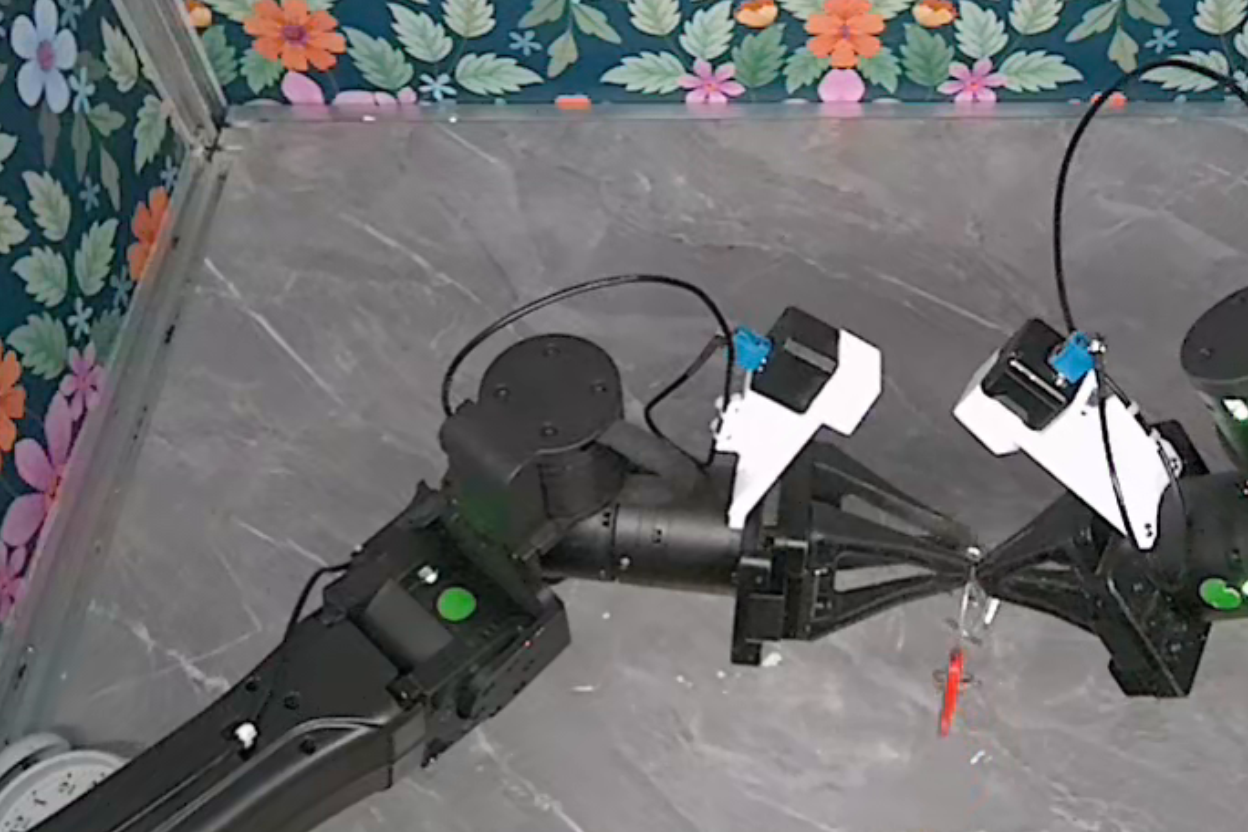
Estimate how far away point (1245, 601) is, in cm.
50.8
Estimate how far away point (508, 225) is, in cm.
115.2
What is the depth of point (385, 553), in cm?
55.9
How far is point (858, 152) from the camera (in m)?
1.211
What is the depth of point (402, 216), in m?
1.160
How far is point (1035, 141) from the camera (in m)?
1.222
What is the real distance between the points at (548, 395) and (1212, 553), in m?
0.265
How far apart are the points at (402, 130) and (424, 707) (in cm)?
78.7
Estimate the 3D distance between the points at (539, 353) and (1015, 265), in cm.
64.9
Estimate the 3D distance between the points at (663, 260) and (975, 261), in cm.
26.3
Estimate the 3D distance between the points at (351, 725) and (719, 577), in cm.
16.0
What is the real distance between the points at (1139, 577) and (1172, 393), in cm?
54.6
